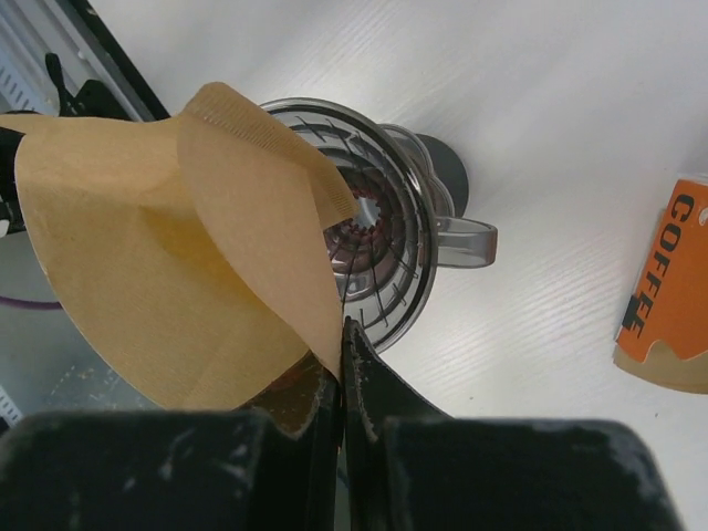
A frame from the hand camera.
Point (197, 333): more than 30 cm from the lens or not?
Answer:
no
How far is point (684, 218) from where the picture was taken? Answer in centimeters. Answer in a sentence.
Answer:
The camera sees point (684, 218) at a depth of 27.1 cm.
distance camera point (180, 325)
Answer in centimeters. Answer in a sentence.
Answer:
The camera sees point (180, 325) at a depth of 13.8 cm.
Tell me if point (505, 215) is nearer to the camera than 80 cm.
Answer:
yes
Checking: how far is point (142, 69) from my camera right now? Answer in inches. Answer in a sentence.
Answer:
Point (142, 69) is at a depth of 16.3 in.
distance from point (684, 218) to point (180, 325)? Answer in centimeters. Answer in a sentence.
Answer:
The distance from point (684, 218) to point (180, 325) is 30.0 cm.
